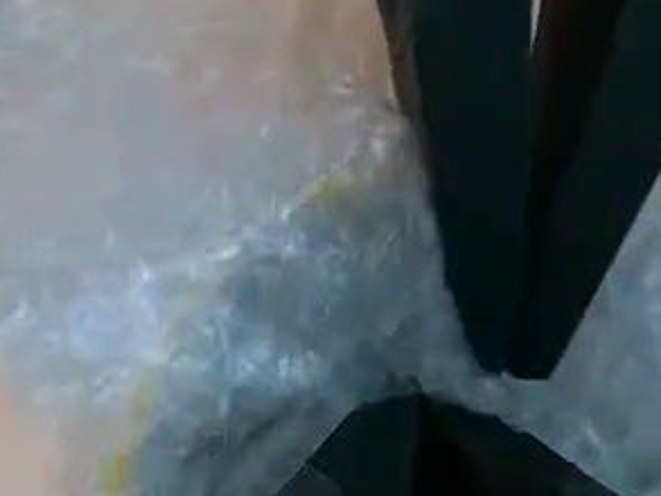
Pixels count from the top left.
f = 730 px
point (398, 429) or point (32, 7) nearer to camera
point (398, 429)

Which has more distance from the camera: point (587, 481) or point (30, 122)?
point (30, 122)

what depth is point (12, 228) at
195 mm

